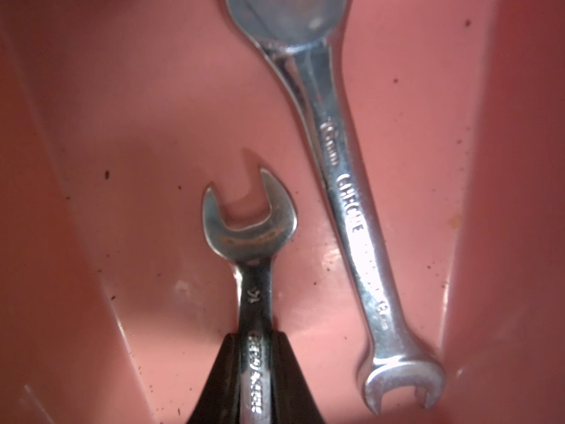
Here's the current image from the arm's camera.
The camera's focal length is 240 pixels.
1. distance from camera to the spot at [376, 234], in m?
0.087
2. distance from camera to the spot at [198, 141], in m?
0.071
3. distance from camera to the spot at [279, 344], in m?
0.084
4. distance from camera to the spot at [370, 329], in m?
0.099
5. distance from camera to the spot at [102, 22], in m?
0.055
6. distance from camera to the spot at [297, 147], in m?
0.076
